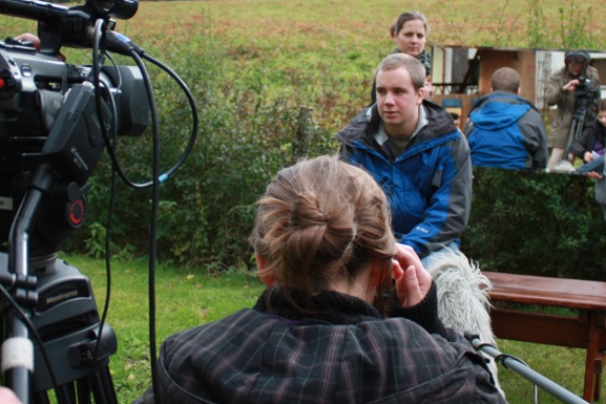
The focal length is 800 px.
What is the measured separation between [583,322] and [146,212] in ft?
14.1

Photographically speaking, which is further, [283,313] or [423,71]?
[423,71]

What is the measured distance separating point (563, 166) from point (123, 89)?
4.82 metres

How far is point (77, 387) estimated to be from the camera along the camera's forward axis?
5.61ft

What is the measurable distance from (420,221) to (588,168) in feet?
6.74

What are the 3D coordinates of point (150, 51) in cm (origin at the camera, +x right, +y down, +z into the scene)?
(-167, -165, 871)

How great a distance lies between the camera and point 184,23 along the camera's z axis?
17729 millimetres

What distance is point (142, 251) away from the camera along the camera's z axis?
24.7 feet

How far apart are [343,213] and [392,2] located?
29595mm

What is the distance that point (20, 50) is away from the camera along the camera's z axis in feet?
4.98

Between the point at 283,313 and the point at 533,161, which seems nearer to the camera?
the point at 283,313

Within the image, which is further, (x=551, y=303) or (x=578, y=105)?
(x=578, y=105)

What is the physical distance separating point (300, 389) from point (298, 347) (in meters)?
0.10

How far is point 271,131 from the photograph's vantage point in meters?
7.38

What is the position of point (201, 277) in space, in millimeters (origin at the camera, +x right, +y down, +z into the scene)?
(-882, 650, 6980)

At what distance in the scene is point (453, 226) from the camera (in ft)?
13.4

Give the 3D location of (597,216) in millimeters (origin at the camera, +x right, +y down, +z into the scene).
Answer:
(2201, 106, 6061)

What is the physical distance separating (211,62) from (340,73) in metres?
5.96

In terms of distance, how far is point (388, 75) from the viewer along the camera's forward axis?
4.03 meters

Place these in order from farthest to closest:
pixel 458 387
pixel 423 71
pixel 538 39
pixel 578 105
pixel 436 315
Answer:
pixel 538 39, pixel 578 105, pixel 423 71, pixel 436 315, pixel 458 387

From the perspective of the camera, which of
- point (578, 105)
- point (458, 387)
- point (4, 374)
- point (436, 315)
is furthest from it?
point (578, 105)

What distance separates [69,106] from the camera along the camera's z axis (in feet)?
4.72

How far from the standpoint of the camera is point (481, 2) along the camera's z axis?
25.5 meters
